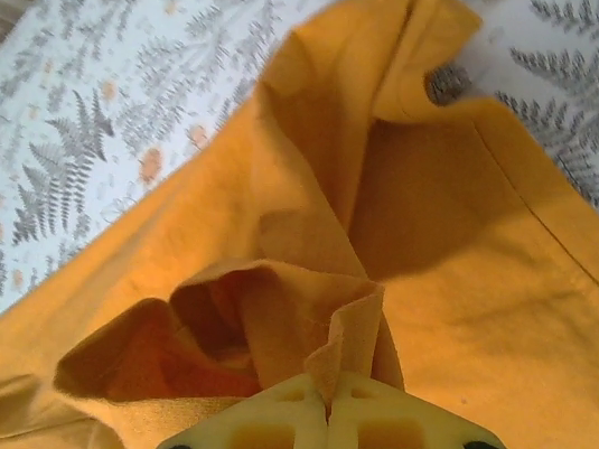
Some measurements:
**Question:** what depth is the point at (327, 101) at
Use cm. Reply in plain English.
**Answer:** That's 20 centimetres.

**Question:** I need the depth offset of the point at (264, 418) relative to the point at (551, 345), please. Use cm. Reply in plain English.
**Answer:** Close to -8 centimetres.

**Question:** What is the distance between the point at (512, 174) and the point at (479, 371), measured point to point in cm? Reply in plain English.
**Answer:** I get 8 centimetres.

